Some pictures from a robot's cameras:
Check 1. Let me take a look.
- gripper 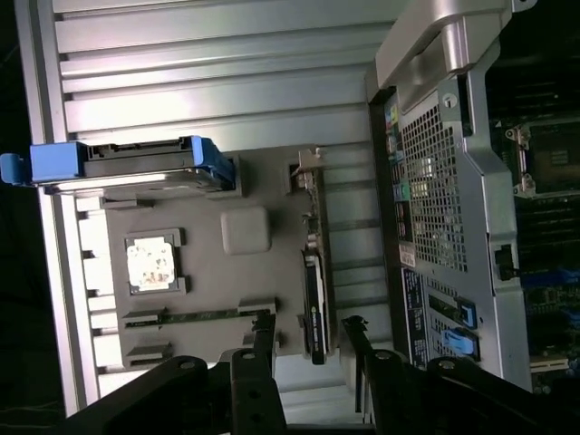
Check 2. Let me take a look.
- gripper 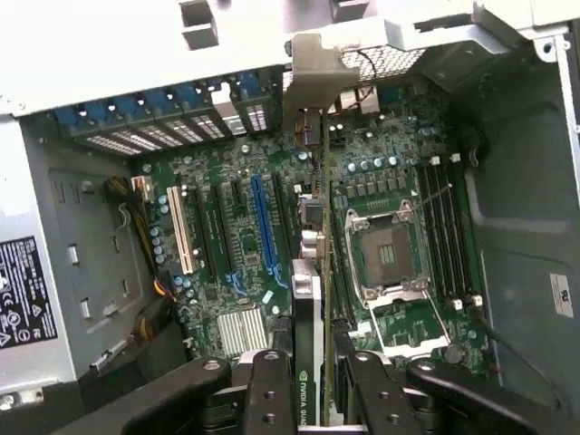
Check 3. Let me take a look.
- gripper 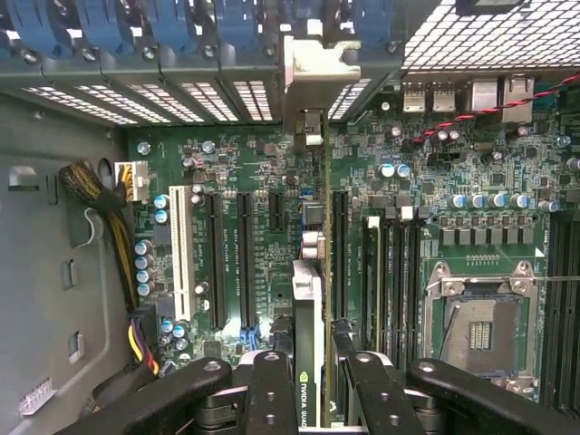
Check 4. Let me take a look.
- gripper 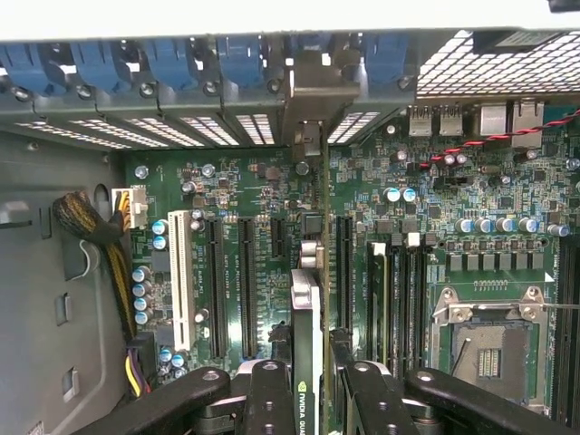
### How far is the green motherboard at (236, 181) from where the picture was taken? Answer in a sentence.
It's roughly 22.5 centimetres from the lens.

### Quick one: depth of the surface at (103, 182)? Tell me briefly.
Estimated at 21.0 centimetres.

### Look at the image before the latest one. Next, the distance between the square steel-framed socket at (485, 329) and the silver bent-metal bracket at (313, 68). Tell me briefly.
Just about 21.7 centimetres.

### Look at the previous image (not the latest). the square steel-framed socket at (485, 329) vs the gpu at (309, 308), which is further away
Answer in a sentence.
The square steel-framed socket is more distant.

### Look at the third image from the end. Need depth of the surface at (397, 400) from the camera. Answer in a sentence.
Its depth is about 8.2 centimetres.

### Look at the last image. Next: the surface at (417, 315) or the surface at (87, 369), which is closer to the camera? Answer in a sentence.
It looks like the surface at (87, 369) is nearer.

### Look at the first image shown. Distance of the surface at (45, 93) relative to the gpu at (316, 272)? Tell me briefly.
Around 32.8 centimetres, point to point.

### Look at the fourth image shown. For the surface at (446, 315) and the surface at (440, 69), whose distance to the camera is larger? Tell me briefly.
the surface at (446, 315)

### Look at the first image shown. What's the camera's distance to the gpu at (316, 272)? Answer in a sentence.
The camera is 28.2 centimetres from the gpu at (316, 272).

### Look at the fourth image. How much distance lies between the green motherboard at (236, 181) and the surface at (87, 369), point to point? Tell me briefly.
About 13.4 centimetres apart.

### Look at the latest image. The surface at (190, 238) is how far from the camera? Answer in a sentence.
That's 22.4 centimetres.

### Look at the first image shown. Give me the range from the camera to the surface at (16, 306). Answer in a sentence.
The surface at (16, 306) sits about 117.8 centimetres away.

